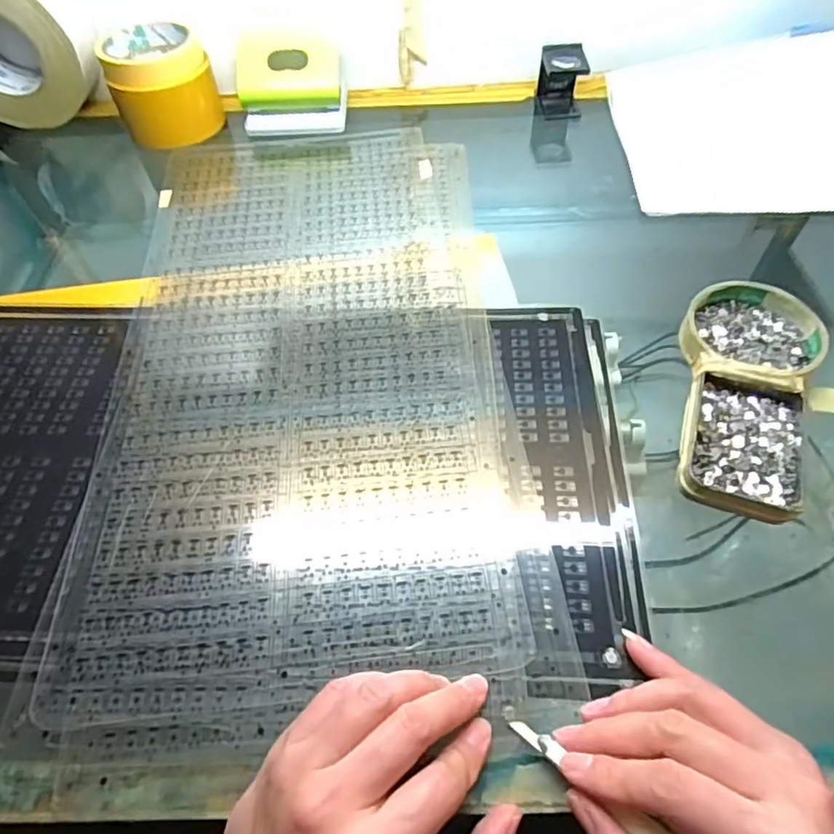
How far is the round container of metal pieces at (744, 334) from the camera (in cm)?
37.6
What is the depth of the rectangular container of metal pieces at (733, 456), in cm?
33.2
